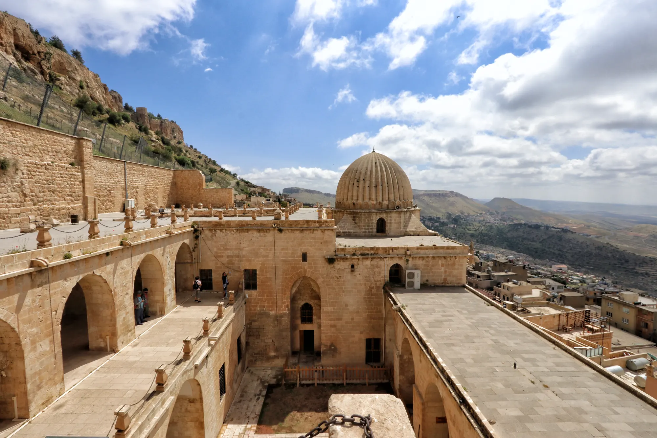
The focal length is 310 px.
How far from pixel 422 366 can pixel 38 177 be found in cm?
1679

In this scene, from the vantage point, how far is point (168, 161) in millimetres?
29969

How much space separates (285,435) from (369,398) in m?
11.0

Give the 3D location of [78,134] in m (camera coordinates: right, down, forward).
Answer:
(-13.67, -4.60, 16.75)

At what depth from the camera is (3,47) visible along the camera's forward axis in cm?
2697

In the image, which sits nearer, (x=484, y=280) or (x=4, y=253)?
(x=4, y=253)

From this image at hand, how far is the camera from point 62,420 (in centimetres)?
709

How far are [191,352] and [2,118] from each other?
36.6 ft

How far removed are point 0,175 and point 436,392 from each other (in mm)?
17672

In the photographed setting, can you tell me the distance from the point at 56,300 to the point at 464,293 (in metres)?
16.1

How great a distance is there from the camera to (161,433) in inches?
305

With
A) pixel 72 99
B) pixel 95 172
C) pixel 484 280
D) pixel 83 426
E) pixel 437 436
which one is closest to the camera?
pixel 83 426

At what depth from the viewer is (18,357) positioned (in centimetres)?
700

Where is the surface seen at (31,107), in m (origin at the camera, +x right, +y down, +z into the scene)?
(-15.93, -5.98, 16.45)

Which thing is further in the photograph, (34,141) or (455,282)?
(455,282)

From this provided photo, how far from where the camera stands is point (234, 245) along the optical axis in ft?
53.2

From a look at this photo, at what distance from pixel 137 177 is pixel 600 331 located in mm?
31354

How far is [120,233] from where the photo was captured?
34.7 ft

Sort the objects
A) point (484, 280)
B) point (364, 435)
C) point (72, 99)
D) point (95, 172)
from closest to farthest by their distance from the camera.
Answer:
point (364, 435) < point (95, 172) < point (72, 99) < point (484, 280)

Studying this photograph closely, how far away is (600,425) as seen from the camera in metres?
6.71

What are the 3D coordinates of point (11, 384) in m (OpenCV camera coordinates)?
(-7.18, 3.75, 6.95)

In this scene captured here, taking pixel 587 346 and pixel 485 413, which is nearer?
pixel 485 413

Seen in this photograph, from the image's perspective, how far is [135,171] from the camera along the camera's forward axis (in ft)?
66.6
